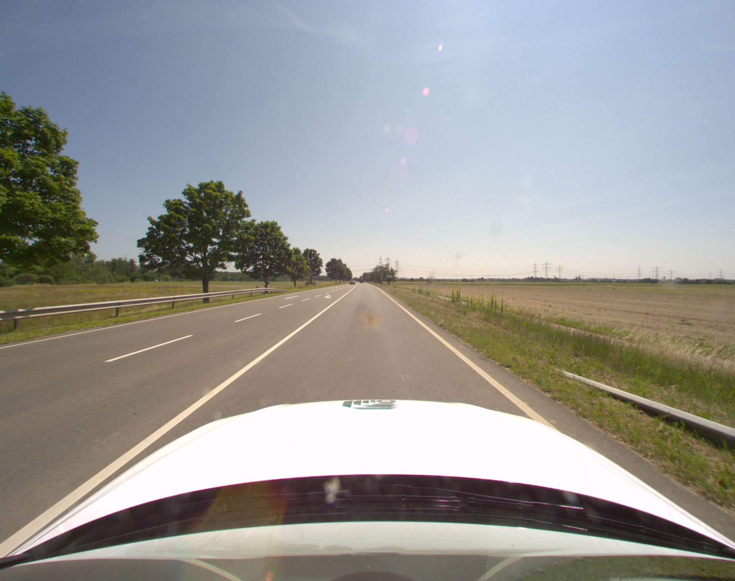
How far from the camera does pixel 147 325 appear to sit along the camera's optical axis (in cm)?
1168

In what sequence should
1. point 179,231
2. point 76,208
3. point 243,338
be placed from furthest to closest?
1. point 179,231
2. point 76,208
3. point 243,338

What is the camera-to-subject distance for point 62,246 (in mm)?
10588

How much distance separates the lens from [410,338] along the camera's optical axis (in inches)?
328

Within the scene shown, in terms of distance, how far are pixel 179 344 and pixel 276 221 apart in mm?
36733

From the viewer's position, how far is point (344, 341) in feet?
26.1

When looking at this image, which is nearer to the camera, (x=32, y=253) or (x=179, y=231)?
(x=32, y=253)

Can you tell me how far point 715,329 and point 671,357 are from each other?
1511cm

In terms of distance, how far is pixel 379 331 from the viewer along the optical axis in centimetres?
959

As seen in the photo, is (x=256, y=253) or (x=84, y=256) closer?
(x=84, y=256)

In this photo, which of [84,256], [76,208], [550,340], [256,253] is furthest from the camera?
[256,253]

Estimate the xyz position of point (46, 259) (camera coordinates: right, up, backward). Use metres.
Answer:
(-11.94, 1.12, -12.00)

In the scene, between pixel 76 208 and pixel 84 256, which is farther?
pixel 84 256

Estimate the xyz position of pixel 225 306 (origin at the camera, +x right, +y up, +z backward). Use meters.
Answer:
(-8.70, -0.94, -19.88)

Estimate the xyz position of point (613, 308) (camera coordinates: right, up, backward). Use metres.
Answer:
(21.86, -1.55, -29.42)

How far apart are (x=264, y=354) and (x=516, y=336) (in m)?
6.10

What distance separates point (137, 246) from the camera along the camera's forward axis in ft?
75.7

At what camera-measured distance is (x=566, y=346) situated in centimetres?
703

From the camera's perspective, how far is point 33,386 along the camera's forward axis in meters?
4.85

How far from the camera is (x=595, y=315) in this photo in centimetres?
2439

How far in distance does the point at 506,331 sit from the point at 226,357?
724 centimetres

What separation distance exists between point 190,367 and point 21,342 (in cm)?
697

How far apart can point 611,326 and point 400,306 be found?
1214 cm
